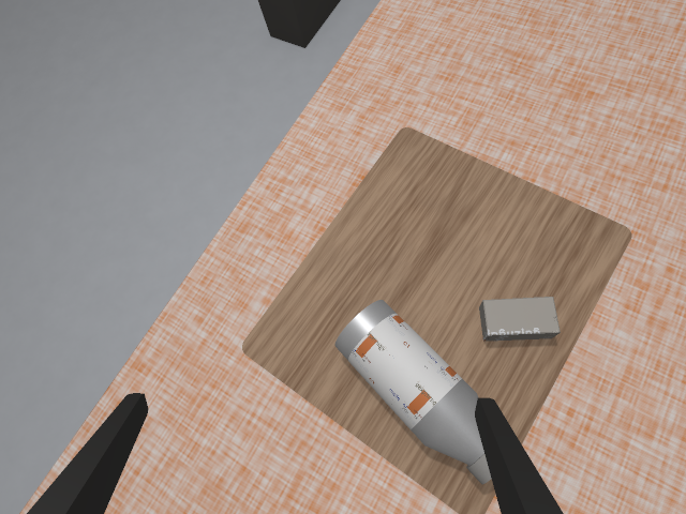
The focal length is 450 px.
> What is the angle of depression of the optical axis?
67°
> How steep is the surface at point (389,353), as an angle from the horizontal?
4°
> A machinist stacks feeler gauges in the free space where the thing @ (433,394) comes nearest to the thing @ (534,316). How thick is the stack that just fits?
3.7 cm
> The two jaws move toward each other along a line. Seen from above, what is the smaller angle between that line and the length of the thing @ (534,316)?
1°
